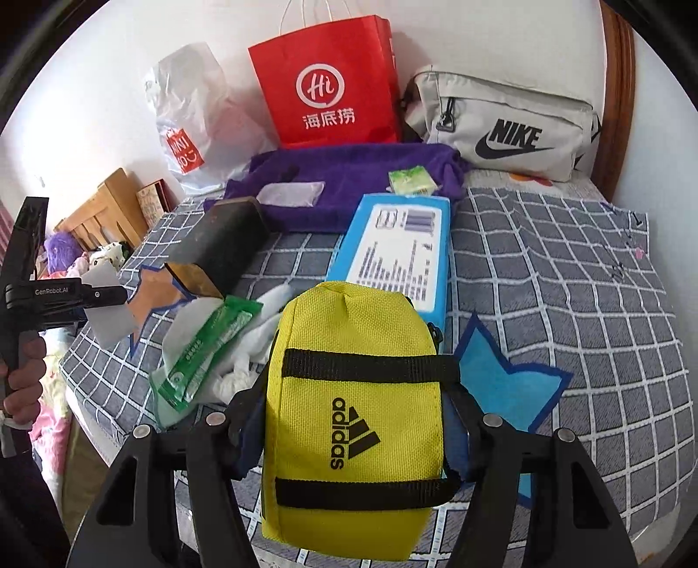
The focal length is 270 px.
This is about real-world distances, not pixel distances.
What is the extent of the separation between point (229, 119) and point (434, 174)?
0.38 metres

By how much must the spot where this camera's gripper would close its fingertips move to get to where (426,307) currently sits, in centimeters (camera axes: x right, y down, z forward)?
(4.5, -3.0, 3.9)

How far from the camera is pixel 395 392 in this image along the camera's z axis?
0.09 metres

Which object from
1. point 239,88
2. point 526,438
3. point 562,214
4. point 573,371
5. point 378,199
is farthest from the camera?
point 239,88

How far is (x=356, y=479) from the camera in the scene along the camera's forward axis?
0.245 ft

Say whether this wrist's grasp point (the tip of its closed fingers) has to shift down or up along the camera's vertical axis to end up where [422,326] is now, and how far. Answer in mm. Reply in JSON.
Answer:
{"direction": "up", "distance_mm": 25}

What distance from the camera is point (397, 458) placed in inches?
3.11

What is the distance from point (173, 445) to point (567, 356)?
260mm

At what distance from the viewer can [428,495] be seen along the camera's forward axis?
0.07 metres

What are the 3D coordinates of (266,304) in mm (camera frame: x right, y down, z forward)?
(-81, 6, 237)

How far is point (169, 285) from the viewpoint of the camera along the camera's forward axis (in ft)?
1.05

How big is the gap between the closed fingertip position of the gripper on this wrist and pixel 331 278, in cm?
8.7

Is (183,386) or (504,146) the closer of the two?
(183,386)

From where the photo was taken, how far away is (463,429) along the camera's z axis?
0.236ft

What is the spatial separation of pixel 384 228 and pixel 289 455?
0.613ft

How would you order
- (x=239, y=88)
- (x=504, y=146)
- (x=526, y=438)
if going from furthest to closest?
1. (x=239, y=88)
2. (x=504, y=146)
3. (x=526, y=438)

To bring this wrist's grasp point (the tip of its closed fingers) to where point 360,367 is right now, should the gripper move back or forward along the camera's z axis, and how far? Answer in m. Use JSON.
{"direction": "back", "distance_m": 0.034}

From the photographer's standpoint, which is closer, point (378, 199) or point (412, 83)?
point (378, 199)

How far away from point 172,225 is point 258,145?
236mm

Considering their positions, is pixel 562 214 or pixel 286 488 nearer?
pixel 286 488

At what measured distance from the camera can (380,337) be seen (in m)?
0.10

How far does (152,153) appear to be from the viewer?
600 mm

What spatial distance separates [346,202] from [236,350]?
24.1cm

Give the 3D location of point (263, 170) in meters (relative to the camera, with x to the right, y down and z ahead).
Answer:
(-0.165, -0.229, 0.429)

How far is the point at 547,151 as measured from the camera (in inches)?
12.14

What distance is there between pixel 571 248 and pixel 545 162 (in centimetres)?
19.0

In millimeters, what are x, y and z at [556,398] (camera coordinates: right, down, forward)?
(155, 77, 152)
